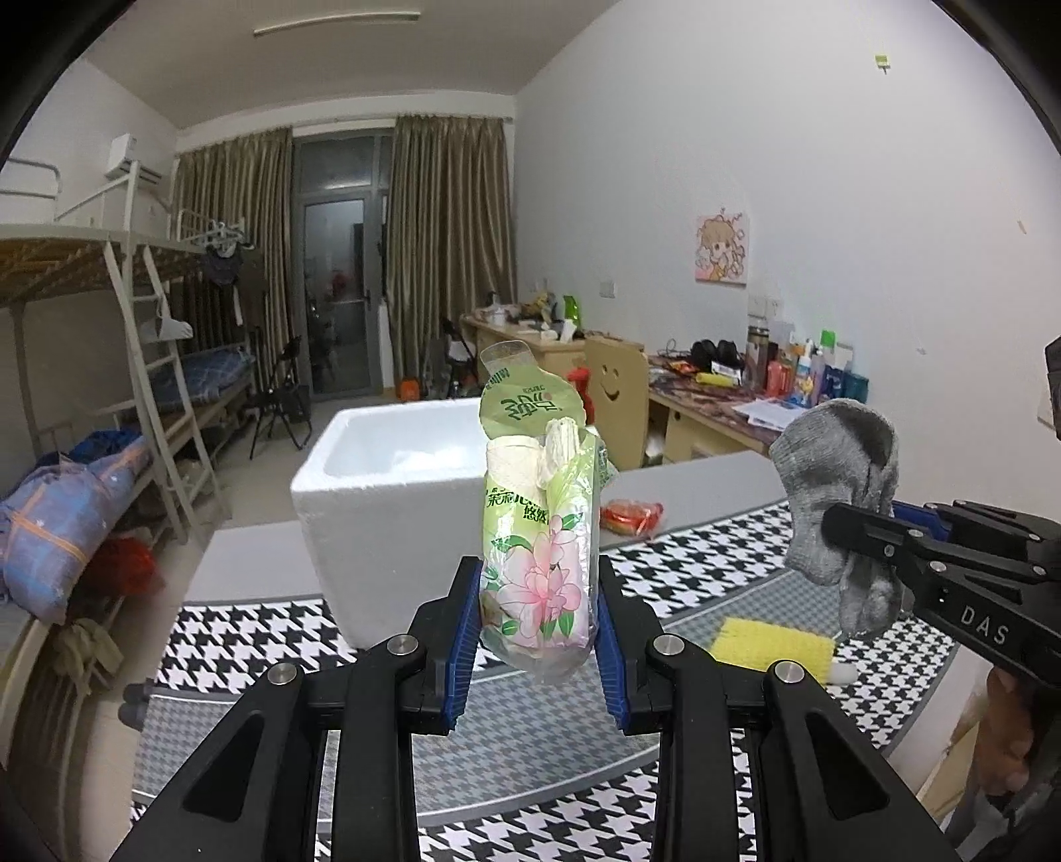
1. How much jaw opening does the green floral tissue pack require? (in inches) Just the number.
1.3
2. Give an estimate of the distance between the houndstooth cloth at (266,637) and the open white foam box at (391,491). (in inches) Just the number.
8.6
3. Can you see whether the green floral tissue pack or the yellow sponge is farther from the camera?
yellow sponge
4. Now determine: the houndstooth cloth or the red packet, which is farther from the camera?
red packet
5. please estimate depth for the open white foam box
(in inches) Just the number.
9.5
